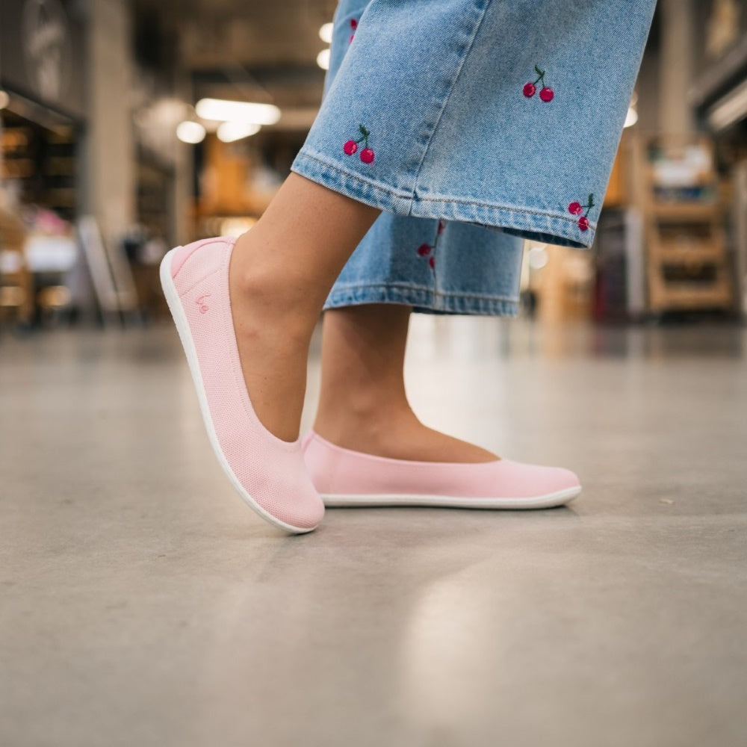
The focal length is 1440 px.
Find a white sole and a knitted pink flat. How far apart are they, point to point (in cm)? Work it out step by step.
White sole: pixel (204, 399), depth ≈ 111.0 cm
Knitted pink flat: pixel (228, 393), depth ≈ 110.5 cm
Difference in the image plane ≈ 1.9 cm
Depth difference = 111.0 − 110.5 = 0.5 cm
Distance = √(difference in the image plane² + depth difference²) = √(1.9² + 0.5²) = 2.0 cm
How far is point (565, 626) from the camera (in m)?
0.883
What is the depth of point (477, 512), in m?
1.215
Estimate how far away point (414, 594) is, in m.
0.944
